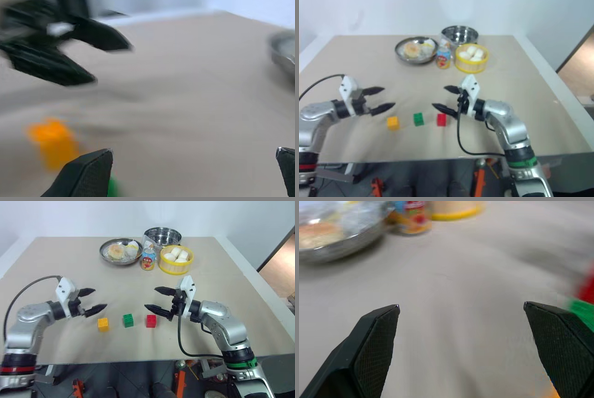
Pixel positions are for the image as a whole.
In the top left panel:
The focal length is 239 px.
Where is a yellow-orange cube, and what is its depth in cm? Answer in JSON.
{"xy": [53, 141], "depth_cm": 21.2}
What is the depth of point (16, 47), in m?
0.20
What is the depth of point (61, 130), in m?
0.22
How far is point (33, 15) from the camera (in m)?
0.21
